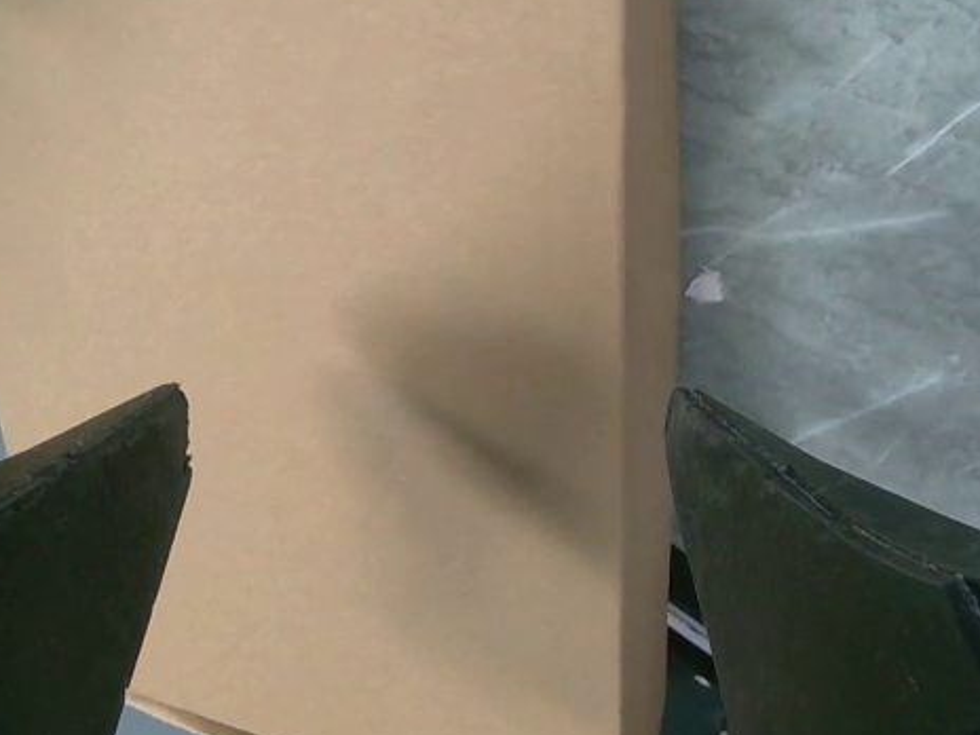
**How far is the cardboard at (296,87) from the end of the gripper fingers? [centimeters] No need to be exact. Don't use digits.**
Seven centimetres.

